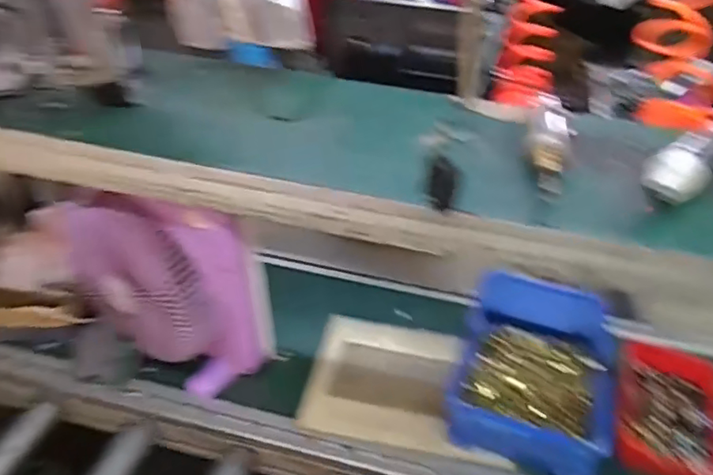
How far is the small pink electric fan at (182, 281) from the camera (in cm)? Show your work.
Edges: (95, 191), (255, 372)
Physical size ≈ 33.1 cm
Size in the image = sqrt((255 - 95)^2 + (372 - 191)^2) = 242 px
Focal length ≈ 580 px
Depth = focal length * physical size / size in the image = 580 * 33.1 / 242 = 79.3 cm
